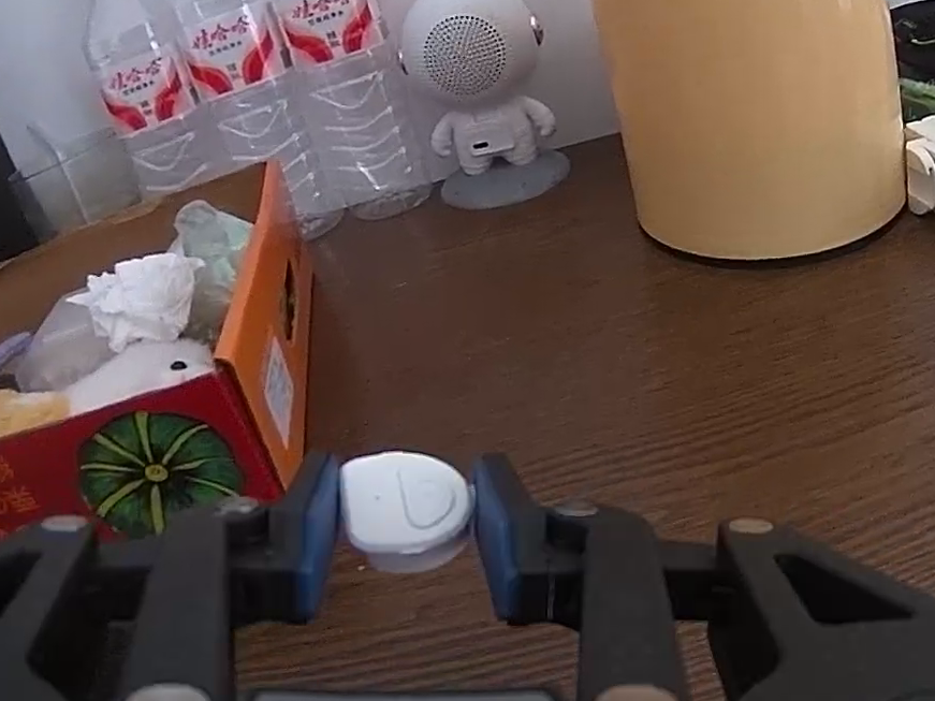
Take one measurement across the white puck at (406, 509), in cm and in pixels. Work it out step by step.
True size ≈ 2.0 cm
Edges: (406, 452), (406, 572)
Size in the image = 572 - 452 = 120 px
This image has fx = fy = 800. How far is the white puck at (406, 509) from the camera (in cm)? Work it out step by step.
Depth = focal length × true size / size in the image = 800 × 2.0 / 120 = 13.3 cm
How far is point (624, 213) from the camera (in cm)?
42.0
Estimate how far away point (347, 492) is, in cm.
12.4
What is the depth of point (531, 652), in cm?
19.9
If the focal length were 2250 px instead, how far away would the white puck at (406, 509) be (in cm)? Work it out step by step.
Depth = focal length × true size / size in the image = 2250 × 2.0 / 120 = 37.5 cm
